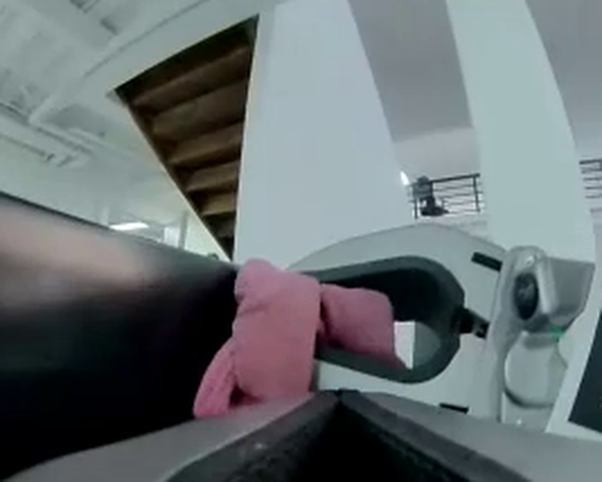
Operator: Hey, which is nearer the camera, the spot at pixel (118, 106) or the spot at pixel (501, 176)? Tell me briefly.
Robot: The spot at pixel (501, 176), it seems.
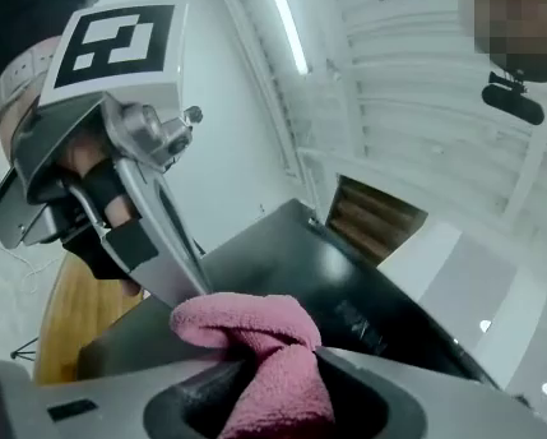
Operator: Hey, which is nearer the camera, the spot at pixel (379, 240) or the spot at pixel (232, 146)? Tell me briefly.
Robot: The spot at pixel (379, 240), it seems.
